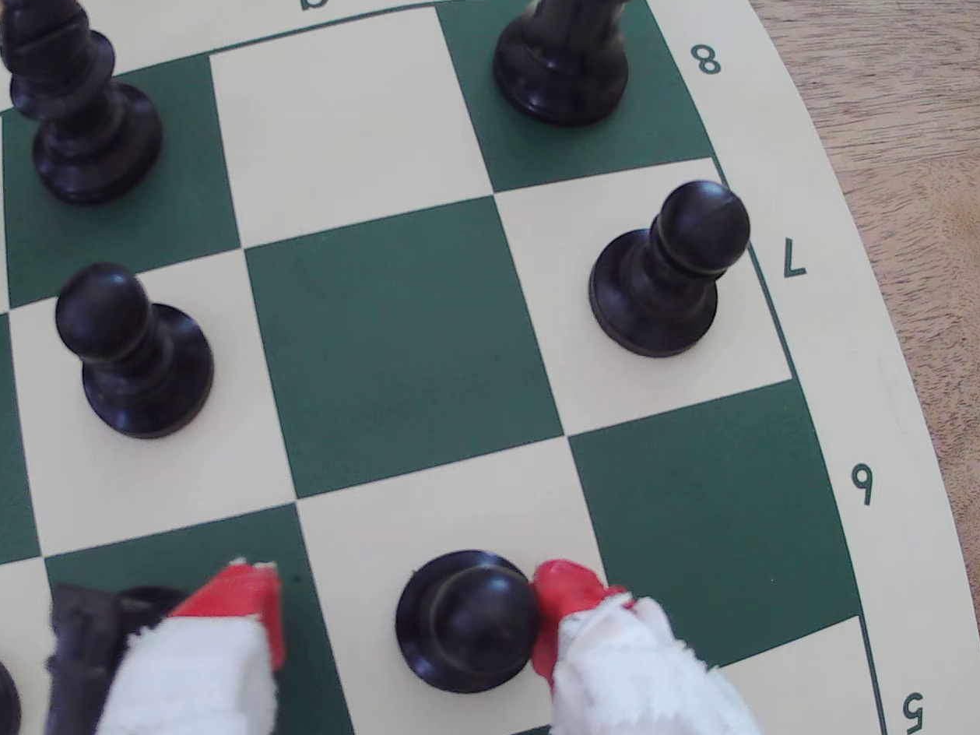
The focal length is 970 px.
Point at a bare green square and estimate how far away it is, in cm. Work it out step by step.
Pixel: (402, 360)
Endpoints: (270, 374), (527, 314)
Size in the image = √((527 − 270)² + (374 − 314)²) = 264 px
Actual size ≈ 3.7 cm
Distance = focal length × actual size ÷ size in the image = 970 × 3.7 ÷ 264 = 13.6 cm
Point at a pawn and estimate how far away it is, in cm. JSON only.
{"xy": [470, 617], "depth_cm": 10.3}
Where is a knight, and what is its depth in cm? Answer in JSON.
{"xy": [82, 666], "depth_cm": 9.7}
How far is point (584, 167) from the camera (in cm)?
14.2
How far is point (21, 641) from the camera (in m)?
0.119
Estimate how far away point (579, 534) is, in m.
0.128
